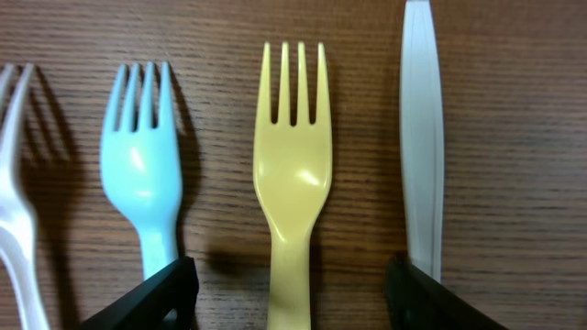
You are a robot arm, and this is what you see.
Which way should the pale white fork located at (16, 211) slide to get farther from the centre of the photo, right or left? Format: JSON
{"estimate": "left"}

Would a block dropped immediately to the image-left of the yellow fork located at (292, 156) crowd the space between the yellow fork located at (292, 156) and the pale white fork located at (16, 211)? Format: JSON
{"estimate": "yes"}

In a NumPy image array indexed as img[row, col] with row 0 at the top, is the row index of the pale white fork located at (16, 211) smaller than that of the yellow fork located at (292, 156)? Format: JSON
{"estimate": "no"}

